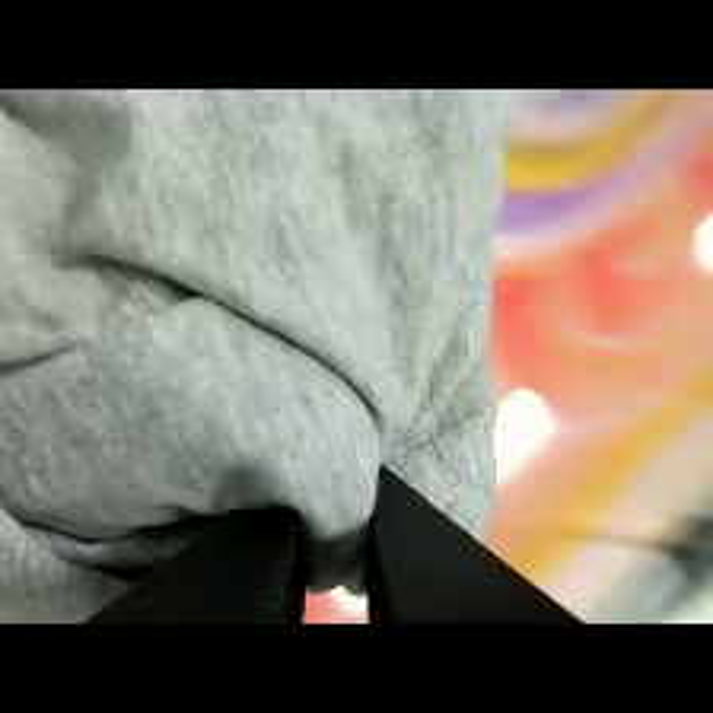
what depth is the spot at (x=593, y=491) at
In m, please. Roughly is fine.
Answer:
About 0.33 m
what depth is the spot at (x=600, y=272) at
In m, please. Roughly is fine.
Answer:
About 0.30 m
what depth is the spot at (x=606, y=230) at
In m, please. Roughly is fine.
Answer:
About 0.29 m
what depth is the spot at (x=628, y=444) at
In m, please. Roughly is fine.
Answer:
About 0.33 m
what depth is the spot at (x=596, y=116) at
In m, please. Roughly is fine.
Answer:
About 0.27 m
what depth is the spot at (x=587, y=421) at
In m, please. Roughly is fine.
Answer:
About 0.32 m
